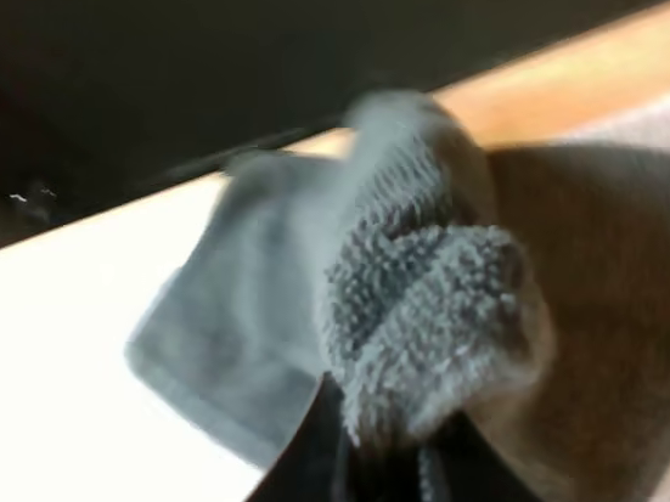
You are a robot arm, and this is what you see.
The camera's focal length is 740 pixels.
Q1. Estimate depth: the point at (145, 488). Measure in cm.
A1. 40.6

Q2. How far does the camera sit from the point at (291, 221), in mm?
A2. 412

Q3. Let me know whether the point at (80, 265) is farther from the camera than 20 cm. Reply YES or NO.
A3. YES

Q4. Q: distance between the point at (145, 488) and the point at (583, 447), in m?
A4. 0.231

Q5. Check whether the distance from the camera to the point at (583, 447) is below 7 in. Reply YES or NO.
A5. NO

